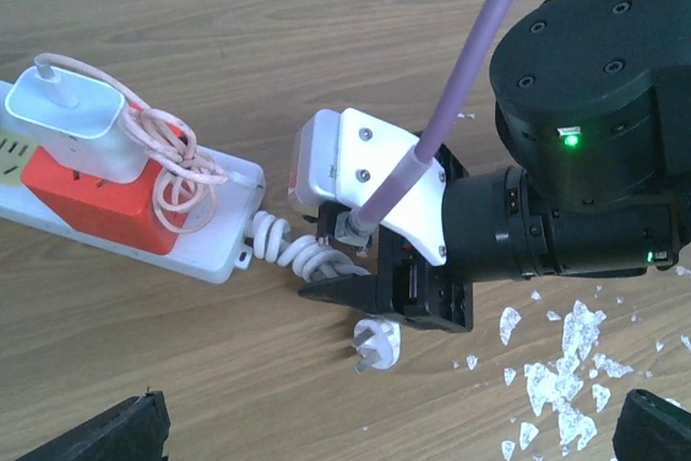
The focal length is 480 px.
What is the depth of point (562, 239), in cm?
21.6
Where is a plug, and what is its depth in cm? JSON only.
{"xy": [377, 335], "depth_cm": 29.1}
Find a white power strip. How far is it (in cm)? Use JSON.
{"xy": [208, 253], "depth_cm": 28.7}
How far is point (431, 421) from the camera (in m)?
0.30
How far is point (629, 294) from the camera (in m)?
0.36
